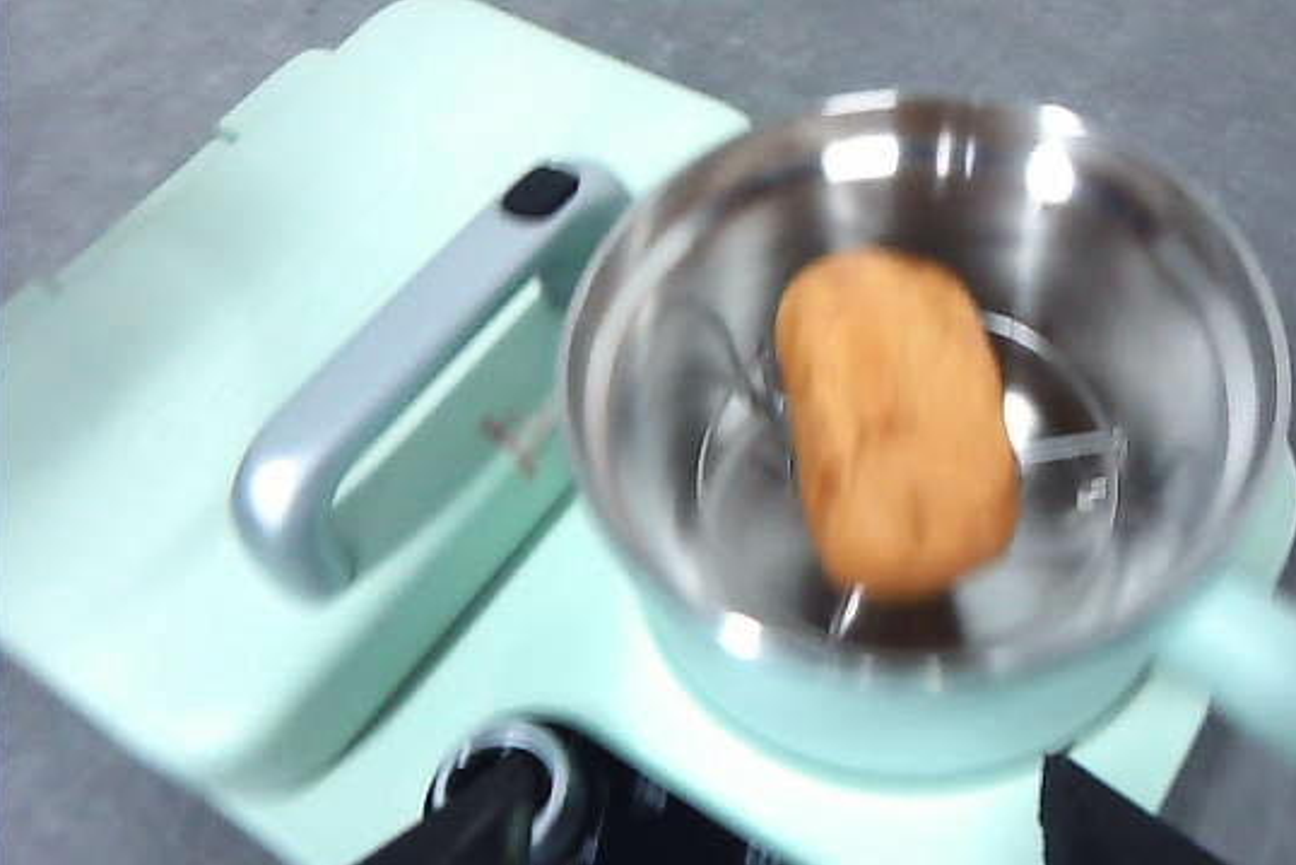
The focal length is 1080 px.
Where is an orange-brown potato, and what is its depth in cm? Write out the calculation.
Position in the image: (904, 463)
Opposite edges: (793, 441), (1001, 402)
Apparent span = √((1001 - 793)² + (441 - 402)²) = 212 px
Actual span ≈ 4.8 cm
Depth = focal length × actual span / apparent span = 1080 × 4.8 / 212 = 24.5 cm
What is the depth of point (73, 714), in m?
0.362
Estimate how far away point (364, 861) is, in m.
0.097
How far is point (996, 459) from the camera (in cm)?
23.3
